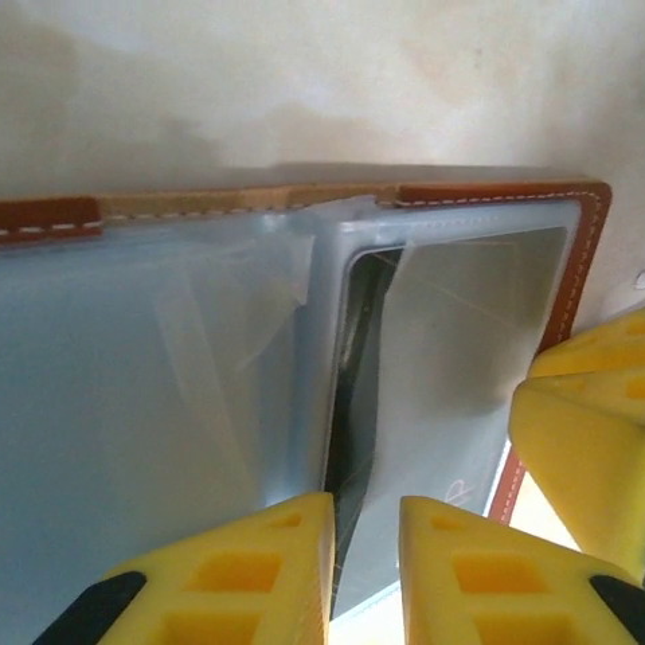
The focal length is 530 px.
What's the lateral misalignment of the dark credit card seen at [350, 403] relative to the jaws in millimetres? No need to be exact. 3 millimetres left
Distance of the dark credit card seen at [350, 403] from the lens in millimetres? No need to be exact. 92 millimetres
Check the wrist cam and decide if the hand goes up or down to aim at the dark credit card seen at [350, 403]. Up
